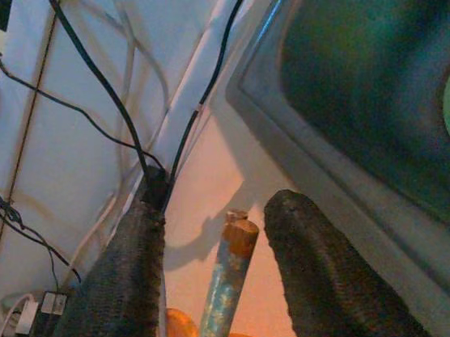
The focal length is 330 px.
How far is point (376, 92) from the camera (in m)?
0.311
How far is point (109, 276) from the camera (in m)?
0.067
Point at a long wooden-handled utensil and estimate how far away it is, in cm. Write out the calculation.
Position in the image: (222, 307)
Edge pixels: (207, 297), (237, 305)
Size in the image = sqrt((237 - 207)^2 + (305 - 297)^2) = 31 px
Physical size ≈ 1.0 cm
Distance = focal length * physical size / size in the image = 330 * 1.0 / 31 = 10.6 cm
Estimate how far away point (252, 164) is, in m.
0.270
